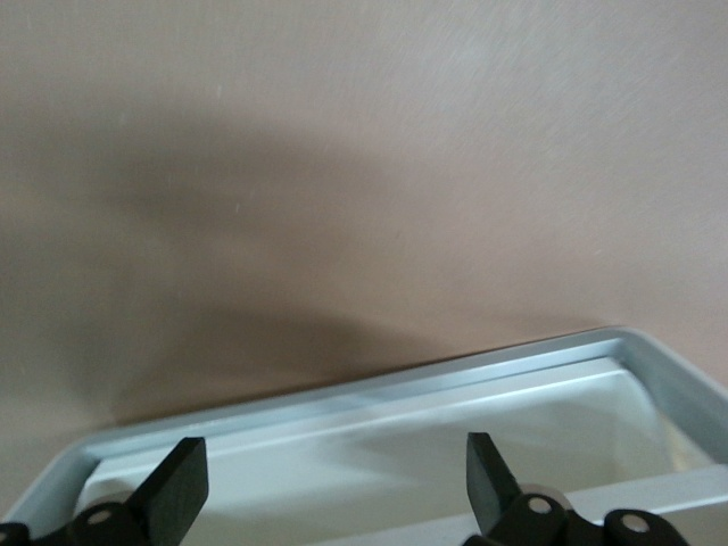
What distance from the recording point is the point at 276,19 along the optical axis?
15.6cm

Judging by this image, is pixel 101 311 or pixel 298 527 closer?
pixel 101 311

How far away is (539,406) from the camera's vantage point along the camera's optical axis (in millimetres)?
197

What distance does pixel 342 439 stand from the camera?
20.5cm

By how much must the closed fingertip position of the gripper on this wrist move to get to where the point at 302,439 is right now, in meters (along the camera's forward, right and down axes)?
(0.041, -0.020, 0.013)

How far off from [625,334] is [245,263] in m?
0.174

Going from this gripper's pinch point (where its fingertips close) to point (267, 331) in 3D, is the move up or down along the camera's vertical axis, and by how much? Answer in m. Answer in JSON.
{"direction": "up", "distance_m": 0.037}

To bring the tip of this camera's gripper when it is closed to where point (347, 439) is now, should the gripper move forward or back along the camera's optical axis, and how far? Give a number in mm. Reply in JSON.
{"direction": "forward", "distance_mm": 41}

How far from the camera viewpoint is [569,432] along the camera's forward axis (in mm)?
203

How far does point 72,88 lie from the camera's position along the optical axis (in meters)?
0.163

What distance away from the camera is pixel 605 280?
20.1 centimetres

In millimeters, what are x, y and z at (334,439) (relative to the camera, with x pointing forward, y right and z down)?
(205, -15, 75)

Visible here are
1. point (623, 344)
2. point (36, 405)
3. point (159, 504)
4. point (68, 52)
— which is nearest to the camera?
point (159, 504)

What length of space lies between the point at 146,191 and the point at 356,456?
15.0cm

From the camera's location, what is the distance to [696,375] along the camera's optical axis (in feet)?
0.543

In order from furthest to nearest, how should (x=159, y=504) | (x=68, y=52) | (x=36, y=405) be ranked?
(x=36, y=405) > (x=68, y=52) > (x=159, y=504)

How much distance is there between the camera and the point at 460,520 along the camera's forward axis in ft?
0.462

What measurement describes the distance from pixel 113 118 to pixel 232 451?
0.498 ft

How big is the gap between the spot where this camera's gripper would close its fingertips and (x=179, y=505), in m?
0.058

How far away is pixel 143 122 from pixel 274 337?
0.348 feet

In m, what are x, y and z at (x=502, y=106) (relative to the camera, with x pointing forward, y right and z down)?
(0.170, 0.052, -0.066)

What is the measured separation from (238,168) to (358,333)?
9.1 centimetres

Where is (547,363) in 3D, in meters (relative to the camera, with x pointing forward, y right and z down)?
(0.201, 0.083, 0.039)

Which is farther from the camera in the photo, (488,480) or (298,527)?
(298,527)

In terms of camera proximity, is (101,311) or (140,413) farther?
(140,413)

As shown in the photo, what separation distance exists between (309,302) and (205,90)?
0.316 ft

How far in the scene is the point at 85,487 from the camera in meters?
0.203
